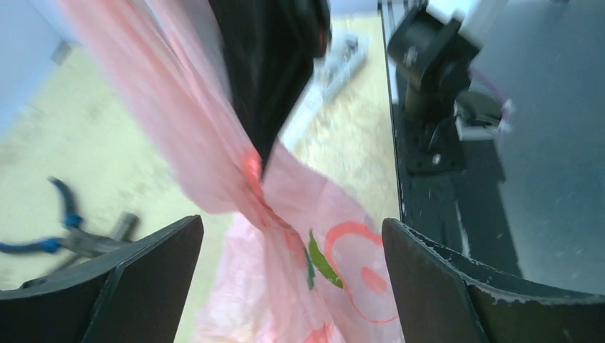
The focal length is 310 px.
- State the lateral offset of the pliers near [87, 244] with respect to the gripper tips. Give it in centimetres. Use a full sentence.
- The lateral shift required before the jaws line up with the pliers near [87, 244] is 26.8 cm to the left.
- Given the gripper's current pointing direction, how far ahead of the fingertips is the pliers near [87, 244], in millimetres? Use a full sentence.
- The gripper's remaining advance to be level with the pliers near [87, 244] is 108 mm.
